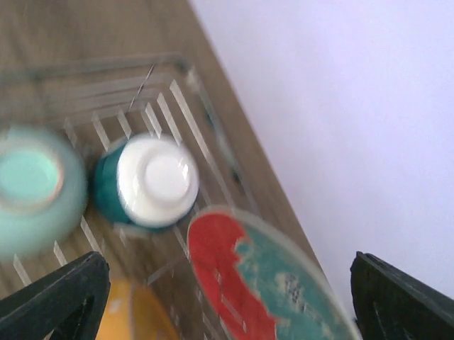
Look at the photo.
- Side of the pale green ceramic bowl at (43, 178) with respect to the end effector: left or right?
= left
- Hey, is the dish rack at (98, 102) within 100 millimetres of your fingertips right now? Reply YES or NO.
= NO.
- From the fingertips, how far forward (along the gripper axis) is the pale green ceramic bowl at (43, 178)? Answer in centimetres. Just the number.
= 11
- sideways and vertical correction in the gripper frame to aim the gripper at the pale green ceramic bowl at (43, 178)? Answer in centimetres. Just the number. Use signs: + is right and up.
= -14, -2
